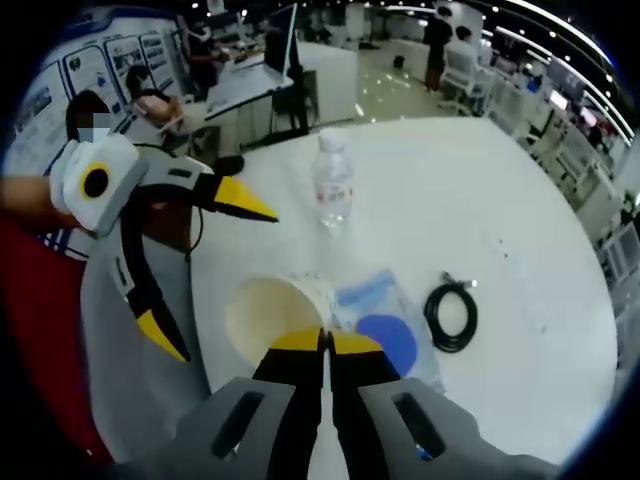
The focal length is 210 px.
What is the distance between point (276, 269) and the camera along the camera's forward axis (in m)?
0.341

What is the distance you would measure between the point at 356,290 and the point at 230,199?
0.716 ft

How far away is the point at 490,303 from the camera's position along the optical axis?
276mm

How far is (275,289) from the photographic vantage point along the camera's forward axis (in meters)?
0.129

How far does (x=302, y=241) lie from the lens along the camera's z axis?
1.206ft

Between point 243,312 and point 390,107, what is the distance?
9.639ft

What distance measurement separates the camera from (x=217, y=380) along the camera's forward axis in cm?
24.1

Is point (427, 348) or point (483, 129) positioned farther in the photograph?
point (483, 129)

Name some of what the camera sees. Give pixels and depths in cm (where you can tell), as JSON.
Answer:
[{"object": "white round tabletop", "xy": [520, 290]}, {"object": "blue wipes pack", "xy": [385, 330], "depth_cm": 26.7}]

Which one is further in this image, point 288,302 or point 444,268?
point 444,268

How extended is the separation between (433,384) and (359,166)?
1.480 feet

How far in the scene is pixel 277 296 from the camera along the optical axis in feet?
0.422

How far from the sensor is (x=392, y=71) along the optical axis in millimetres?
3320

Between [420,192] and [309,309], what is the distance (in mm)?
387

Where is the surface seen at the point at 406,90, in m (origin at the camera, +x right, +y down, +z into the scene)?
(1.348, -2.385, 2.697)

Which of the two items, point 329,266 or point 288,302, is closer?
point 288,302

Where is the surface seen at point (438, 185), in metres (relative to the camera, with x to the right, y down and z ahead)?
(0.260, -0.115, 0.426)

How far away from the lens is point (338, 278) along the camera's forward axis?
12.91 inches
